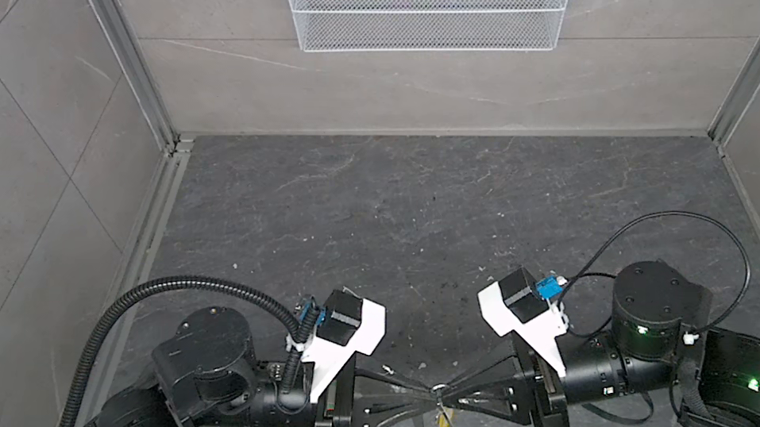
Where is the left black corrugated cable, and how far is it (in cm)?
(266, 308), 43.0 cm
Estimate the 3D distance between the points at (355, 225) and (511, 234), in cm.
29.3
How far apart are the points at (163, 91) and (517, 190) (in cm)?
74.5
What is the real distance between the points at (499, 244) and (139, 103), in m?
0.76
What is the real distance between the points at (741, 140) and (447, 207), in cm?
65.9
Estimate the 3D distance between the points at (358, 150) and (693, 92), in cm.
70.3
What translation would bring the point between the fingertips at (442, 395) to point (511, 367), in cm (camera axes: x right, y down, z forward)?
5.7, -3.4, -3.0
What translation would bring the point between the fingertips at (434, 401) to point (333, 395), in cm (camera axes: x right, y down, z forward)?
-8.3, -2.1, -4.4
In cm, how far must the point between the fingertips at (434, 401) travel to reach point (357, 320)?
13.0
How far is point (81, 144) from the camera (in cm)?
96.5
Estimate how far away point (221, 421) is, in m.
0.48
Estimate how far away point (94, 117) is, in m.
1.01
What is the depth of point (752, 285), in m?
1.01
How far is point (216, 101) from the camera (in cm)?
119.8
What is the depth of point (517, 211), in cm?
110.5
